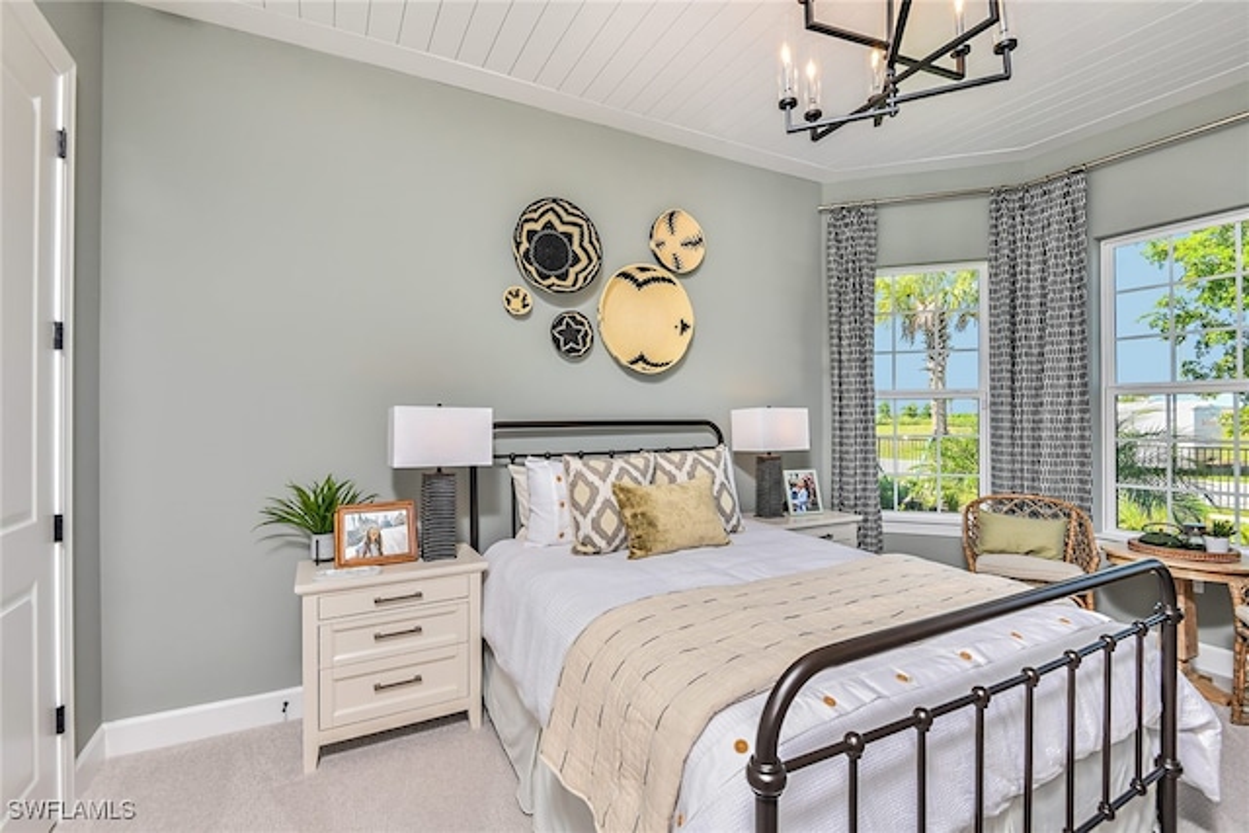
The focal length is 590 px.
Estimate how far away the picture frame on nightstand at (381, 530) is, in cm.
244.9
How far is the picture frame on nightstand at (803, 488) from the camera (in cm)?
382.4
